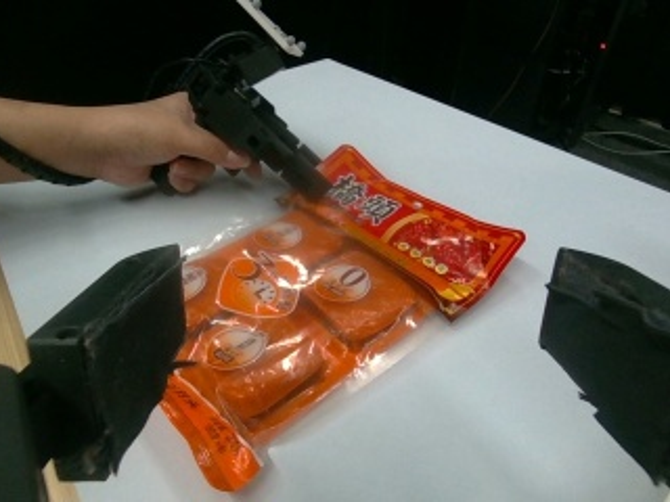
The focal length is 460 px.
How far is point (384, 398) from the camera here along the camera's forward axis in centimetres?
25.4

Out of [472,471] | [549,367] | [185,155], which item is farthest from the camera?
[185,155]

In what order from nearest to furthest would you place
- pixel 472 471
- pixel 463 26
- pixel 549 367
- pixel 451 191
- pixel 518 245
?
pixel 472 471 < pixel 549 367 < pixel 518 245 < pixel 451 191 < pixel 463 26

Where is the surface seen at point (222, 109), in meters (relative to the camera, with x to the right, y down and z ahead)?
(-0.083, -0.105, 0.335)

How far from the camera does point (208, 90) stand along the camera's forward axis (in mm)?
333

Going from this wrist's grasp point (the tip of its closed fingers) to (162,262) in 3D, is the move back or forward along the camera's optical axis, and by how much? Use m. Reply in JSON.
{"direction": "back", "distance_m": 0.027}

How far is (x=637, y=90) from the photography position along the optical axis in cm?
192.5

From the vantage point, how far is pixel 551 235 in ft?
1.211

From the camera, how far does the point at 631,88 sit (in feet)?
6.351

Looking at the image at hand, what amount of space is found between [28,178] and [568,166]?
1.607ft

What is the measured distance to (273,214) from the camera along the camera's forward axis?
0.384m

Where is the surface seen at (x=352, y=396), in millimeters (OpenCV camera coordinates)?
(10, 81, 255)

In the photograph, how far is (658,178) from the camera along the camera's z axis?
1.639m

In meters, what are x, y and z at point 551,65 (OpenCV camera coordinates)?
(0.742, -0.636, 1.581)

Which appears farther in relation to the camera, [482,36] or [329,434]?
[482,36]

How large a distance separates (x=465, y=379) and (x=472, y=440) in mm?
37

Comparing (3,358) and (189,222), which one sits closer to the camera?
(3,358)

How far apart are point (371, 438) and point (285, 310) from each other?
8.8cm

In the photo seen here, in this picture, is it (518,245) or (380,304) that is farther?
(518,245)

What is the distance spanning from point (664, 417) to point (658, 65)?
2268 mm

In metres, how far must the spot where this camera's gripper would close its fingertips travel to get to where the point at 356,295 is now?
0.175

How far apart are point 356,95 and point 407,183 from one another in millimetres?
219

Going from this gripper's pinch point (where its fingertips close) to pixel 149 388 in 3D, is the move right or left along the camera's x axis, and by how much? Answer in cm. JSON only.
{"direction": "left", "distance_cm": 3.7}

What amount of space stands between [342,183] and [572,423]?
0.246 metres

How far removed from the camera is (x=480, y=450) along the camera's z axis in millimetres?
232

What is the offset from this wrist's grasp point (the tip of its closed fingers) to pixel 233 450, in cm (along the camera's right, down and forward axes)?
(-5.2, 8.8, 10.0)

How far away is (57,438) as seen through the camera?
0.067 metres
